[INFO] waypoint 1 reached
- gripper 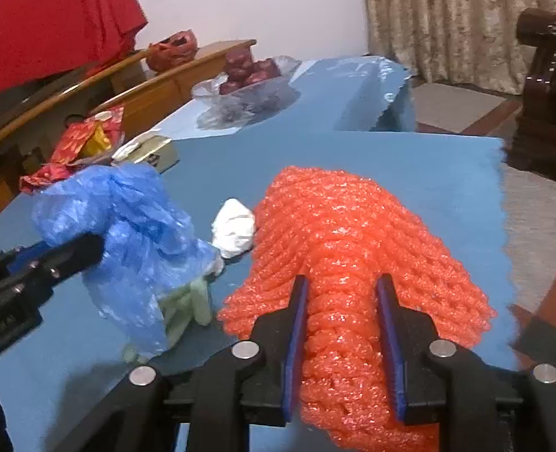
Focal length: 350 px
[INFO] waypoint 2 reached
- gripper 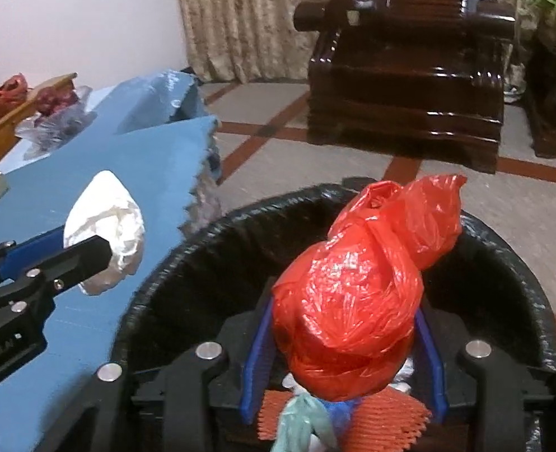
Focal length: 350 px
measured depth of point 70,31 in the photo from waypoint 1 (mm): 1069
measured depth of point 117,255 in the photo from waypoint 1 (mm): 191
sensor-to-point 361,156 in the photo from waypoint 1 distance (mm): 474
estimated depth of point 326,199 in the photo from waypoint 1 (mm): 142
